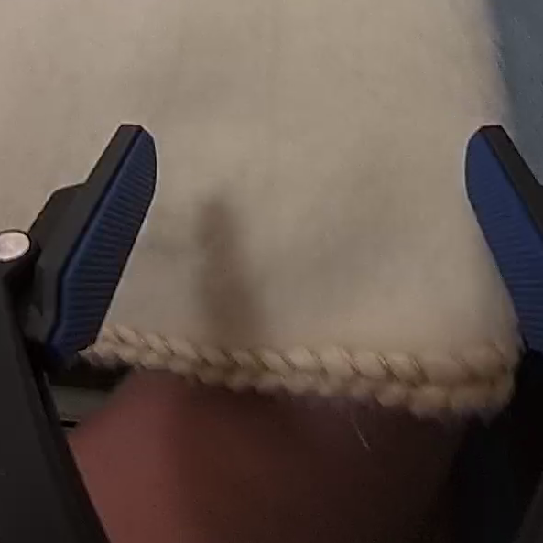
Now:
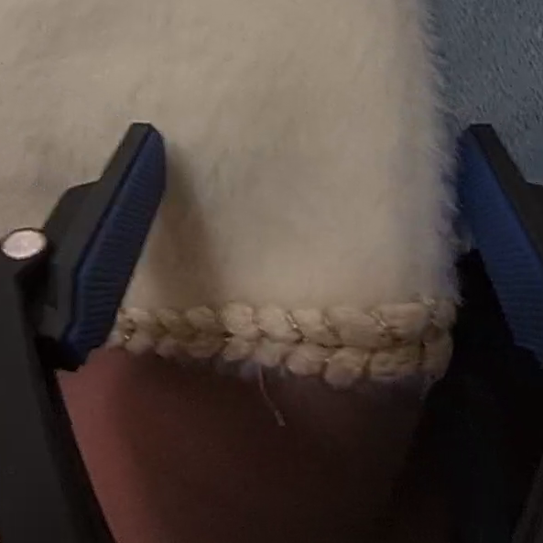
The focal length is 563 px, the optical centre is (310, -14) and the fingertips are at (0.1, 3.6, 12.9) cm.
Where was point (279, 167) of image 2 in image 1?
[377, 234]
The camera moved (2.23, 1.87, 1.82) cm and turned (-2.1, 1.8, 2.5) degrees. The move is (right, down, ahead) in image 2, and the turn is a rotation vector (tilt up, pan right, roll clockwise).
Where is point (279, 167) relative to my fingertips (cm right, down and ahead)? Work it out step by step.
In image 1: (377, 234)
Lens distortion: too large to triangulate
Depth by eye ~ 11.3 cm
Right of the camera ~ -0.6 cm
Down from the camera ~ 3.8 cm
From the fingertips = (right, down, depth) - fingertips = (-0.6, 3.8, 11.3) - (0.1, 3.6, 12.9) = (-0.7, 0.2, -1.6) cm
Would the fingertips close on that exact spot? yes
